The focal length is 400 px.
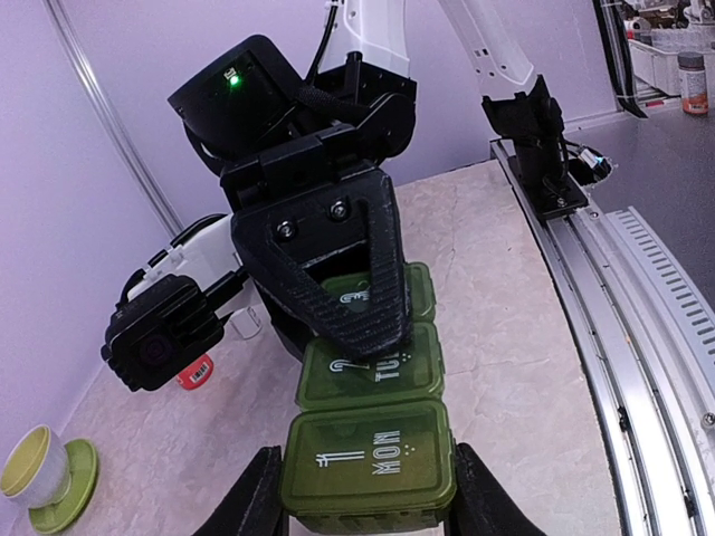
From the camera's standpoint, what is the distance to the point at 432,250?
48.1cm

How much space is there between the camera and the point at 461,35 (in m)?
0.38

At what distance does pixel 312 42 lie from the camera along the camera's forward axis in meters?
0.62

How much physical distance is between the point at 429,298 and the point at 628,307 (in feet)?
0.89

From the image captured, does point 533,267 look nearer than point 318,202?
No

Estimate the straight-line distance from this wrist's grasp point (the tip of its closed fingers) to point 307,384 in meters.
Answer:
0.03

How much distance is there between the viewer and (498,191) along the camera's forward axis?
53.7 centimetres

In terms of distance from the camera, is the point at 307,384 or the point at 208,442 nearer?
the point at 307,384

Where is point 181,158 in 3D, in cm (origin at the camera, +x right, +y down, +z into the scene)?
(-39.3, -24.5, 79.2)

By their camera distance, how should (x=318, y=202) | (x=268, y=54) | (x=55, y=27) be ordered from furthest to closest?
(x=55, y=27), (x=268, y=54), (x=318, y=202)

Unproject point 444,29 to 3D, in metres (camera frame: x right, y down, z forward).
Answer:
(0.146, -0.410, 0.582)

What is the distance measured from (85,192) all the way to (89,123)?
6.69 inches

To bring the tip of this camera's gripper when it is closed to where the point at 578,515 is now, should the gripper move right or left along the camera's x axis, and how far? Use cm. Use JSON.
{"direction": "right", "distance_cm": 13.4}

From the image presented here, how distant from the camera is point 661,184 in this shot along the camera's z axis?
0.39 meters

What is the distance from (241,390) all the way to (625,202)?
49.4 centimetres

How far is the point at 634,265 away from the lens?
318 millimetres

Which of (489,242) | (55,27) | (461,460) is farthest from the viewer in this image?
(55,27)

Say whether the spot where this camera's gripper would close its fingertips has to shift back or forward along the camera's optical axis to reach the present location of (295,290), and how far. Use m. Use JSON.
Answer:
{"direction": "forward", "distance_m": 0.032}

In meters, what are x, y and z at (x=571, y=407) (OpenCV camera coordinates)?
(0.155, 0.101, 0.247)

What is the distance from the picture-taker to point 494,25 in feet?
1.14

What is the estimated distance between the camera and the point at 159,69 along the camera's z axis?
2.210 ft

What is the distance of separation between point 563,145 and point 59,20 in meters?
1.03

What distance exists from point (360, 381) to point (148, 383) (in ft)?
0.37

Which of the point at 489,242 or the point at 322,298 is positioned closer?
the point at 322,298

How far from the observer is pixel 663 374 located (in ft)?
0.73

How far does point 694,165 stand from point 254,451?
2.081 ft

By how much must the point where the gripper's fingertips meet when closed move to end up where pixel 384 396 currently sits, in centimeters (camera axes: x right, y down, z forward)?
(0.5, -1.9, 0.0)
